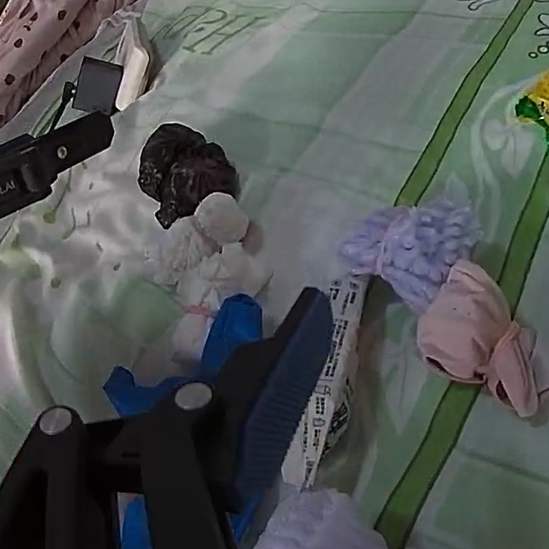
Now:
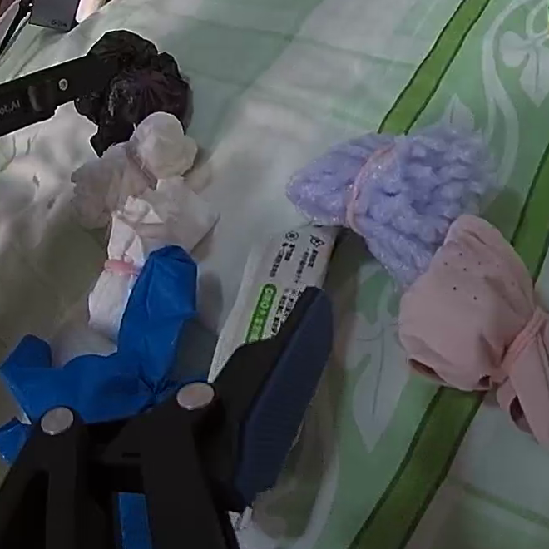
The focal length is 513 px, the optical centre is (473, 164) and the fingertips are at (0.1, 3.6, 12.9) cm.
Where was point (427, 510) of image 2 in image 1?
[442, 470]
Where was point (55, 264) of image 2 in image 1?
[126, 314]
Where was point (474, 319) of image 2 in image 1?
[468, 329]
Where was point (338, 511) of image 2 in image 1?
[377, 477]
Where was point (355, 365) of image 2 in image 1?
[387, 373]
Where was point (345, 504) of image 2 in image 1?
[383, 471]
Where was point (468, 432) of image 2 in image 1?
[471, 413]
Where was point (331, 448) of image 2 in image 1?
[371, 432]
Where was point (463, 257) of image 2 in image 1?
[459, 288]
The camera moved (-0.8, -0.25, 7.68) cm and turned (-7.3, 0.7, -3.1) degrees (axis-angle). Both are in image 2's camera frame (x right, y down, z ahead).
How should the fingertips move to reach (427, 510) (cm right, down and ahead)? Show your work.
Match in image 1: (442, 470)
Lens distortion: large, but it mostly cancels out here
Without the rotation = (442, 470) rotated by (7.3, -0.7, 3.1) degrees = (424, 385)
Parallax in y = 385 - 510 = -125 px
Pixels from centre = 385 - 164 = 221 px
Depth = (focal length · move down - pixels from centre · move ahead) / parallax = (513 · (-0.25) - 221 · 7.68) / (-125) = (-128.25 - 1697.28) / (-125) = -1825.53 / (-125) = 14.6 cm
Right of the camera ≈ -1.5 cm
Down from the camera ≈ 11.8 cm
Offset = (right, down, depth) - fingertips = (-1.5, 11.8, 14.6) - (0.1, 3.6, 12.9) = (-1.6, 8.2, 1.7) cm
Is that point where the fingertips would close? no
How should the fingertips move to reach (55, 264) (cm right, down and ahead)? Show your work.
Match in image 1: (126, 314)
Lens distortion: too large to triangulate
Estimated depth ≈ 21.7 cm
Right of the camera ≈ -24.0 cm
Down from the camera ≈ 5.7 cm
Offset = (right, down, depth) - fingertips = (-24.0, 5.7, 21.7) - (0.1, 3.6, 12.9) = (-24.1, 2.1, 8.8) cm
Is that point where the fingertips would close? no
